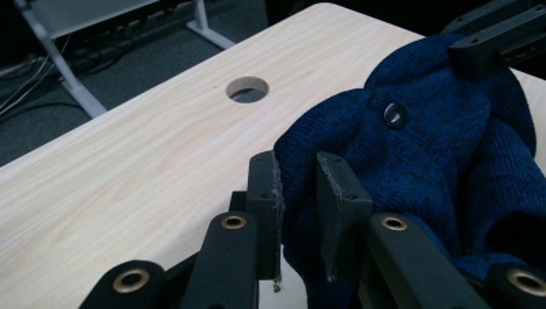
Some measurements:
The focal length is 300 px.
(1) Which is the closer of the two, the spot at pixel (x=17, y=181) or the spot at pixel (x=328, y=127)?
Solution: spot at pixel (x=328, y=127)
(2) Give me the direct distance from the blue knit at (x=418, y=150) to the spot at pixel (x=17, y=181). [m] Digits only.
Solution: 0.324
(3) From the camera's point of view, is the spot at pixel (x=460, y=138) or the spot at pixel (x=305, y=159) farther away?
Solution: spot at pixel (x=460, y=138)
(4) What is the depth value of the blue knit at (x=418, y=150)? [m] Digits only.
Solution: 0.122
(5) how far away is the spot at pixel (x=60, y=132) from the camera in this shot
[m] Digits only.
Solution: 1.266
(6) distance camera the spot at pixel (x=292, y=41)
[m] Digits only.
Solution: 0.409
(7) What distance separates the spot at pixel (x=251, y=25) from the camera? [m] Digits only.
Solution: 1.827
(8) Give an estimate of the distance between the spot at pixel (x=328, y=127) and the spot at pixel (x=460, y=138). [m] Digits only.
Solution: 0.080
